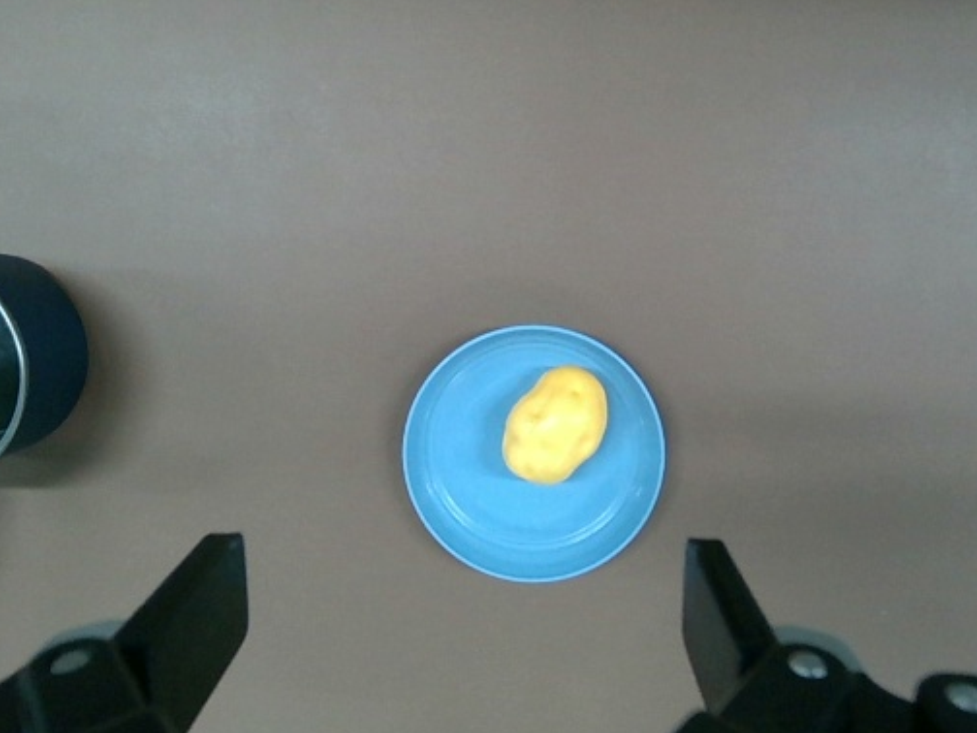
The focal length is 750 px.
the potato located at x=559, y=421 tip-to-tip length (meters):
0.092
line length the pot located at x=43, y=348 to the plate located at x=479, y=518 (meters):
0.343
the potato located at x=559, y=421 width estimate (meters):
0.065
